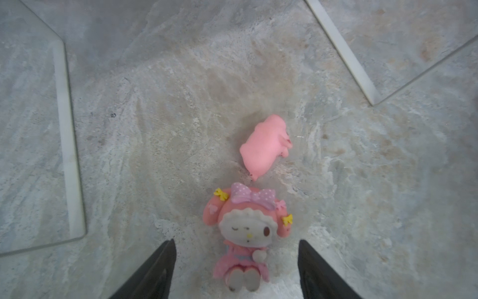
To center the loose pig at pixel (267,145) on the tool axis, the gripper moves 2 cm right and 4 cm up.
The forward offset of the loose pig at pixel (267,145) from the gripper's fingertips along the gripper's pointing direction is 5 cm.
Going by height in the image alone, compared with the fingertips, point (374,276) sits lower.
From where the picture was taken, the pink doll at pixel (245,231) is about 10 cm away.
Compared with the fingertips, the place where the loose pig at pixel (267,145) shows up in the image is higher.
